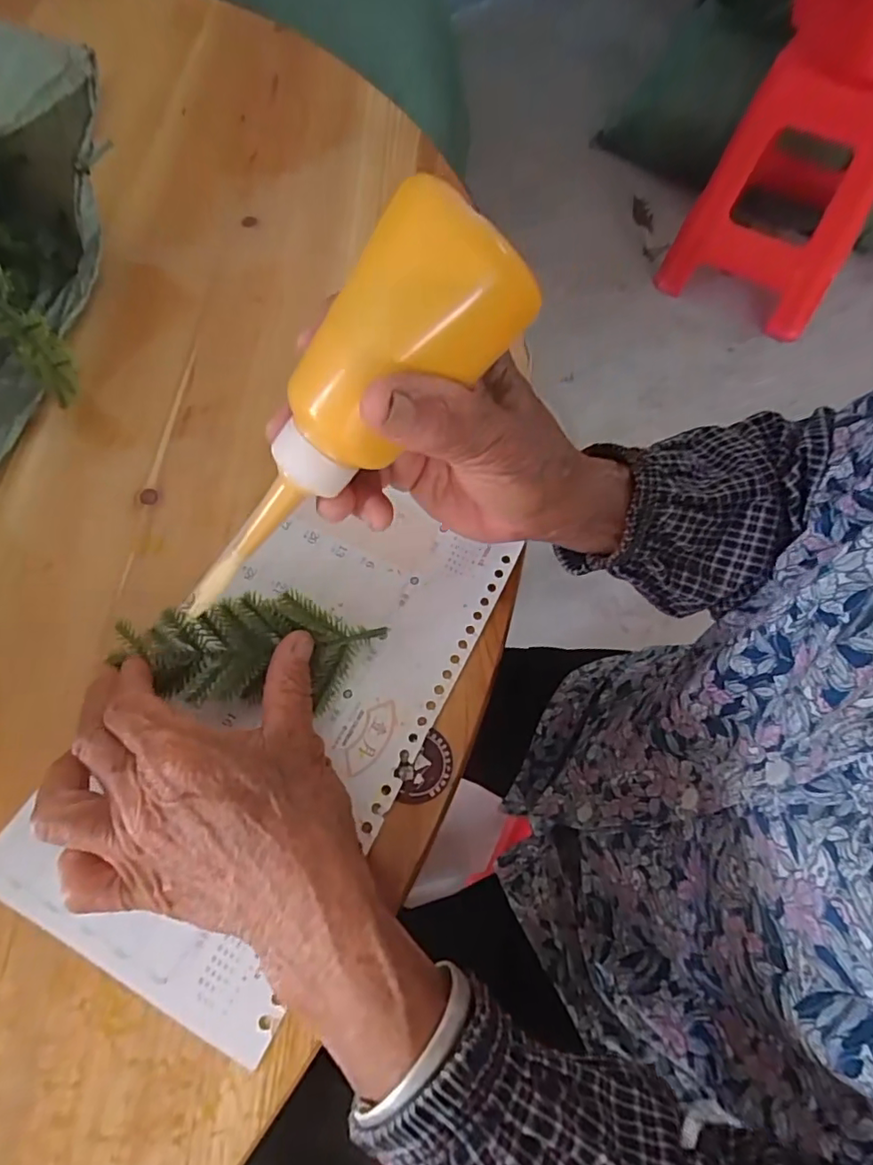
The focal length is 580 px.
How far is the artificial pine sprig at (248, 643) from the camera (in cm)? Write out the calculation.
Edges: (116, 626), (385, 636)
Real size ≈ 12.6 cm
Size in pixels = √((385 − 116)² + (636 − 626)²) = 269 px
Depth = focal length × real size ÷ size in pixels = 580 × 12.6 ÷ 269 = 27.2 cm
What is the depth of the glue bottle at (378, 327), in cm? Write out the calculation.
Edges: (442, 180), (195, 616)
Real size ≈ 17.7 cm
Size in pixels = √((442 − 195)² + (616 − 180)²) = 501 px
Depth = focal length × real size ÷ size in pixels = 580 × 17.7 ÷ 501 = 20.5 cm
